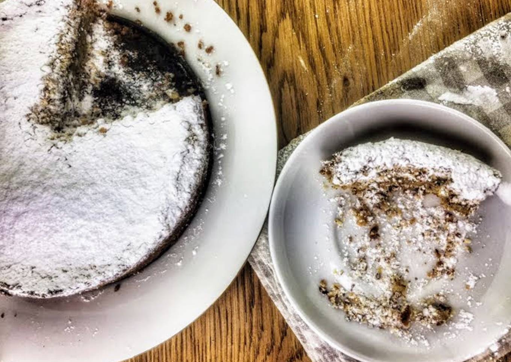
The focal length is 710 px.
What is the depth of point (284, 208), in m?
0.45
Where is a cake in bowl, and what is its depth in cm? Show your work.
Location: (404, 231)
Edge pixels: (387, 329), (420, 142)
Apparent span = sqrt((420 - 387)^2 + (329 - 142)^2) = 190 px
True span: about 12.0 cm
Depth = focal length * true span / apparent span = 710 * 12.0 / 190 = 44.8 cm
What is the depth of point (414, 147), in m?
0.43
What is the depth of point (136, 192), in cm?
42.1
